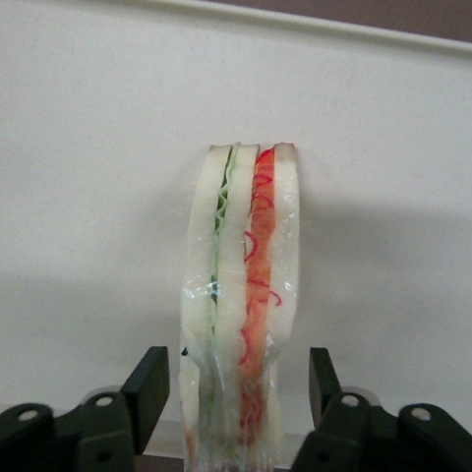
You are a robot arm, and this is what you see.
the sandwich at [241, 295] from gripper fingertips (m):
0.033
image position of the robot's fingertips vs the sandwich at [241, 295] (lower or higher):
lower
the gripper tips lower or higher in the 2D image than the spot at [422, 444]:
higher
